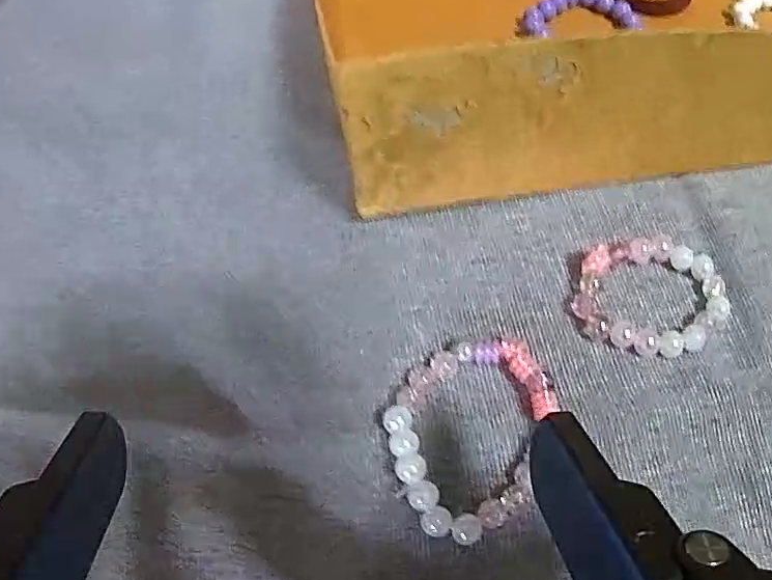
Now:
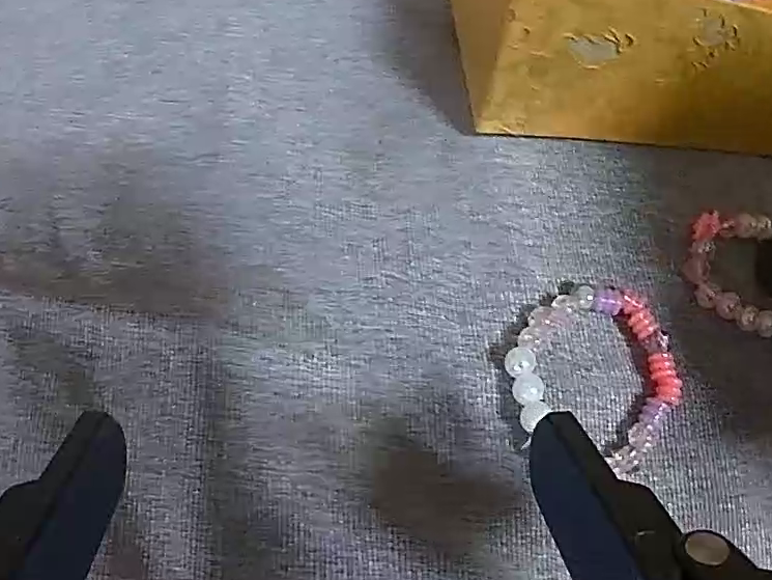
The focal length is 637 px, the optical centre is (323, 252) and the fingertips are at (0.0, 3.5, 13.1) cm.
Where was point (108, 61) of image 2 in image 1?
[64, 201]
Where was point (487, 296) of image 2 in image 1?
[374, 364]
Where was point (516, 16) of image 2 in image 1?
[349, 110]
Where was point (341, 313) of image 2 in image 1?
[246, 397]
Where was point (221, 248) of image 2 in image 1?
[149, 354]
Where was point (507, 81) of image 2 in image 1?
[367, 168]
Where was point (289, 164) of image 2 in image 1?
[205, 275]
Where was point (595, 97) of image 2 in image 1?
[460, 162]
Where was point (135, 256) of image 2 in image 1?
[82, 368]
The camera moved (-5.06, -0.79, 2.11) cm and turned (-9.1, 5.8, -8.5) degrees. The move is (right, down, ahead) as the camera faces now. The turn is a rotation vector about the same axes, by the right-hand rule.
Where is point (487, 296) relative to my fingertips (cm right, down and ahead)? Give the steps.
Match in image 1: (374, 364)
Lens distortion: small
With the camera's turn undone = (374, 364) rotated by (9.1, -5.8, 8.5) degrees = (300, 263)
Shift in x = 300 - 487 = -187 px
Pixels from centre = 300 - 323 = -23 px
Depth = (focal length * move right - pixels from centre * move ahead) / shift = (637 * (-5.06) - (-23) * 2.11) / (-187) = (-3223.22 - (-48.53)) / (-187) = -3174.69 / (-187) = 17.0 cm
Right of the camera = (x - centre x) * depth / focal length = (487 - 323) * 17.0 / 637 = 4.4 cm
Down from the camera = (y - centre y) * depth / focal length = (296 - 252) * 17.0 / 637 = 1.2 cm
From the fingertips = (right, down, depth) - fingertips = (4.4, 1.2, 17.0) - (0.0, 3.5, 13.1) = (4.4, -2.3, 3.9) cm
Between the fingers? no
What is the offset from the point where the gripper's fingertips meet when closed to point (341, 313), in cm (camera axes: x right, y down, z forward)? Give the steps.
Match in image 1: (246, 397)
Lens distortion: small
With the camera's turn undone = (246, 397) rotated by (9.1, -5.8, 8.5) degrees = (169, 278)
Shift in x = 169 - 341 = -172 px
Pixels from centre = 169 - 323 = -154 px
Depth = (focal length * move right - pixels from centre * move ahead) / shift = (637 * (-5.06) - (-154) * 2.11) / (-172) = (-3223.22 - (-324.94)) / (-172) = -2898.28 / (-172) = 16.9 cm
Right of the camera = (x - centre x) * depth / focal length = (341 - 323) * 16.9 / 637 = 0.5 cm
Down from the camera = (y - centre y) * depth / focal length = (313 - 252) * 16.9 / 637 = 1.6 cm
From the fingertips = (right, down, depth) - fingertips = (0.5, 1.6, 16.9) - (0.0, 3.5, 13.1) = (0.5, -1.9, 3.8) cm
Between the fingers? no
